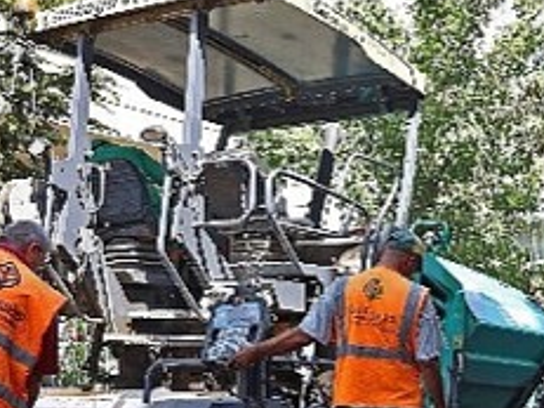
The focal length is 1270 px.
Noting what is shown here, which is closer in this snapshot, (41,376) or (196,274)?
(41,376)

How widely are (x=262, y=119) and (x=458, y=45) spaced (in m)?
5.60

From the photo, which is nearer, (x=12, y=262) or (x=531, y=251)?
(x=12, y=262)

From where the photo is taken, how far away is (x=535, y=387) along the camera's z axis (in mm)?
8658

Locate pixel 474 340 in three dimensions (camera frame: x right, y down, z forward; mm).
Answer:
(1217, 820, 7577)

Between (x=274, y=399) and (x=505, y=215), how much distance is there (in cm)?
710

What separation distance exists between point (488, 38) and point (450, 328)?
280 inches

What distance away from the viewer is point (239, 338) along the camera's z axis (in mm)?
5841

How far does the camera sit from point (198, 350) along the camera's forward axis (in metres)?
6.41

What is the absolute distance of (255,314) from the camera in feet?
19.3

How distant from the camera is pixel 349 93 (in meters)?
7.81

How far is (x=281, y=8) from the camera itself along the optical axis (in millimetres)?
6443

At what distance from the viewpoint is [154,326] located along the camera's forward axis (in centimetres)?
661

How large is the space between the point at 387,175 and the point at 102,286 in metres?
4.62

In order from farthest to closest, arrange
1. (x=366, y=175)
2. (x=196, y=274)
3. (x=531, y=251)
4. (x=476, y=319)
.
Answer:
(x=531, y=251) > (x=366, y=175) > (x=476, y=319) > (x=196, y=274)

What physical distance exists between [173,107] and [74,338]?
59.1 inches

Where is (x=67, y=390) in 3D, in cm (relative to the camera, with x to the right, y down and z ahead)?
(-107, 98, 666)

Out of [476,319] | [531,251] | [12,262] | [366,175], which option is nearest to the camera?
[12,262]

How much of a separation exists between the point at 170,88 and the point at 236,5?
127cm

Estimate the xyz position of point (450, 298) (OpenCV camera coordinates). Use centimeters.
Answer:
(105, 55, 738)

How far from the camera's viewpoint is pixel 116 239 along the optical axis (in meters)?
6.59

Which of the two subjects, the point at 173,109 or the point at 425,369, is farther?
the point at 173,109

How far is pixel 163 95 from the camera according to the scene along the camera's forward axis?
7.65 meters
